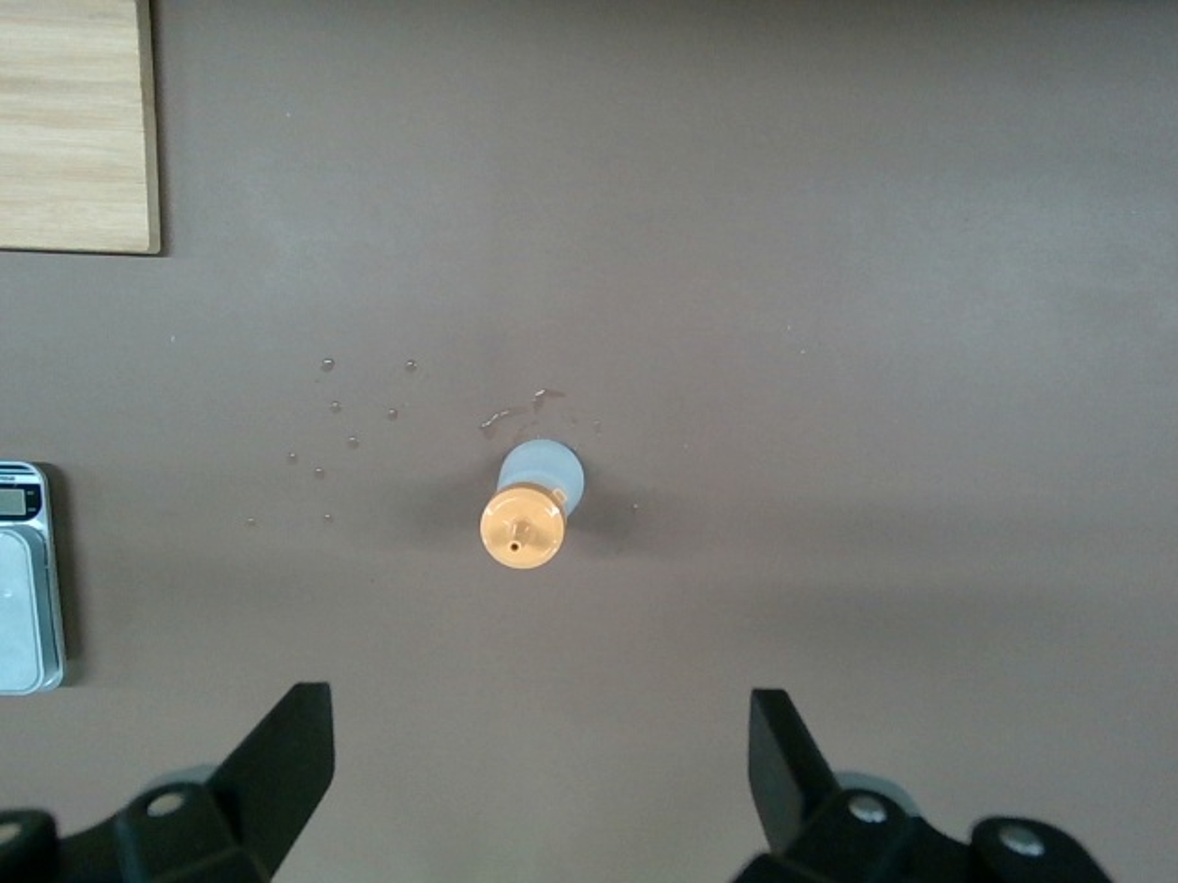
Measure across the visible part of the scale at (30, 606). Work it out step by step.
Physical size ~ 19.5 cm
Edge pixels: (32, 466), (32, 692)
Apparent size = 692 - 466 = 226 px
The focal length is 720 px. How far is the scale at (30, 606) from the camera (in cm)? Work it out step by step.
Distance = focal length * physical size / apparent size = 720 * 19.5 / 226 = 62.1 cm
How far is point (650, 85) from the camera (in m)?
0.561
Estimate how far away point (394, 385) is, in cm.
59.8
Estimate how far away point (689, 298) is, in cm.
58.5
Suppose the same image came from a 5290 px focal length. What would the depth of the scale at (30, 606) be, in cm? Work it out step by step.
Distance = focal length * physical size / apparent size = 5290 * 19.5 / 226 = 456.4 cm
